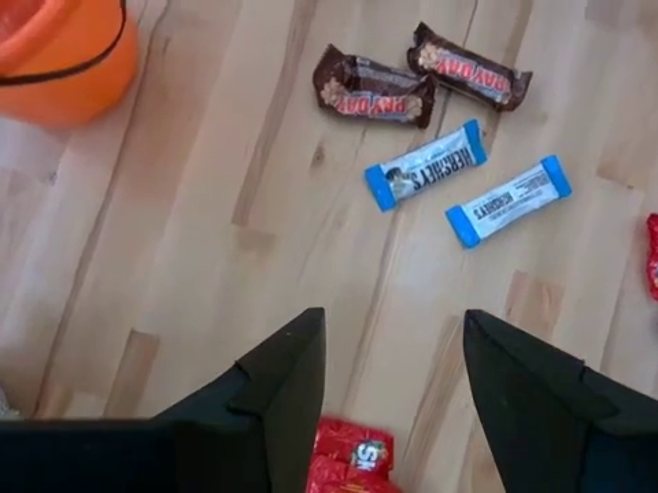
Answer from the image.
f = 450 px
Guess how far the point at (x=183, y=204) is from the lens.
[A] 0.12 m
[B] 0.57 m
[C] 0.34 m
[D] 0.20 m
[C] 0.34 m
camera-to-point at (x=294, y=201) minus camera-to-point at (x=284, y=343)?
[A] 0.25 m
[B] 0.18 m
[A] 0.25 m
What's the camera's distance to the point at (x=119, y=464)?
[A] 0.02 m
[B] 0.04 m
[B] 0.04 m
how far apart the point at (x=119, y=464) and the point at (x=499, y=282)
[A] 0.18 m
[B] 1.17 m
[C] 0.34 m
[D] 0.63 m
[C] 0.34 m
How far from the camera would you say the point at (x=610, y=210) is?
[A] 0.34 m
[B] 0.73 m
[A] 0.34 m
Judging from the image, how far is the point at (x=294, y=201) from the point at (x=284, y=343)?
[A] 0.26 m
[B] 0.39 m
[A] 0.26 m
Please report the distance between the lens and the point at (x=499, y=282).
[A] 0.34 m
[B] 0.18 m
[A] 0.34 m
